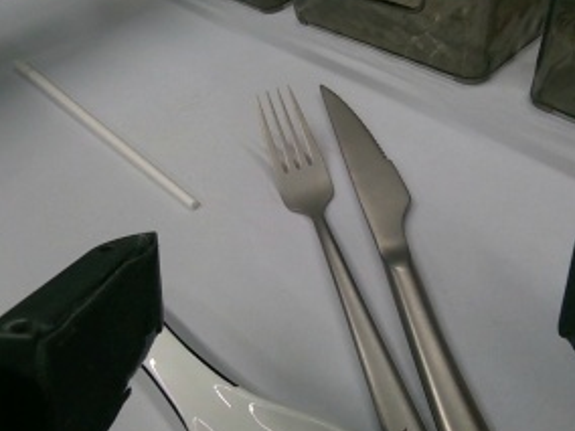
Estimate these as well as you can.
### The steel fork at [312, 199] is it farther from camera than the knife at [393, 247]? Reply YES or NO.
YES

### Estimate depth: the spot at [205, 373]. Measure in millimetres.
149 mm or so.

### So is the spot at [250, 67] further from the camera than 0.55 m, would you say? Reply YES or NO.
NO

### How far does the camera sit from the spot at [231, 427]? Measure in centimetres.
Depth: 13.6 cm.

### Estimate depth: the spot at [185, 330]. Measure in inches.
Estimated at 6.4 in.

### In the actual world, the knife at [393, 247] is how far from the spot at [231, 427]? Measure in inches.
approx 3.3 in

